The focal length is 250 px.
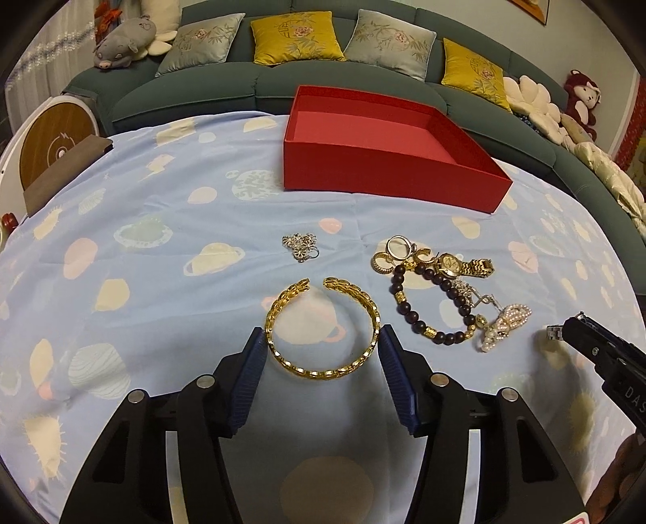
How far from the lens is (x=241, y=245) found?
175mm

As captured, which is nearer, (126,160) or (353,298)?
(353,298)

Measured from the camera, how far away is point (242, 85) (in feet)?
2.165

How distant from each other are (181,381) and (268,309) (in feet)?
0.225

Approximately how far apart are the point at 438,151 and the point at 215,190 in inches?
12.18

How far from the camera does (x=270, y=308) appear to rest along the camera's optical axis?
13.8 centimetres

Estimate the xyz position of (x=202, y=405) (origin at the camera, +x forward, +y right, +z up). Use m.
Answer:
(0.061, -0.037, -0.041)

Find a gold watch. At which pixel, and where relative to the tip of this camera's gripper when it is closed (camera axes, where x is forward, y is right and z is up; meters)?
(459, 266), offset (0.048, 0.108, 0.038)

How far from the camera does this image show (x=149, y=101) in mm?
627

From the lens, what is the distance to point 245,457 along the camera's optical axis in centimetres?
9.5

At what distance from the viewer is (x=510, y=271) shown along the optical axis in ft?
0.615

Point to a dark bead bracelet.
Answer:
[428,306]

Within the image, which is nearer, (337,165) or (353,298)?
(353,298)

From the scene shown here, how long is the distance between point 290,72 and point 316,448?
39.36 inches

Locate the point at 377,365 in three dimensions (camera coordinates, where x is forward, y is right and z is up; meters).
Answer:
(0.132, 0.030, -0.054)

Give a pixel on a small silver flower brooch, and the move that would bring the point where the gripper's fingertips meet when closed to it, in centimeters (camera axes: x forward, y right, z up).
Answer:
(300, 246), offset (4.9, -1.7, 5.2)

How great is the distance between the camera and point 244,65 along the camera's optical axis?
73.7 cm

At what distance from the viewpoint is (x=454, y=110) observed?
2.303ft

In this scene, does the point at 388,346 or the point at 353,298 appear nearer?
the point at 388,346

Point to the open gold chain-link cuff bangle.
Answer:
(324,328)

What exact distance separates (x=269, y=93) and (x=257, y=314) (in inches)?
33.13
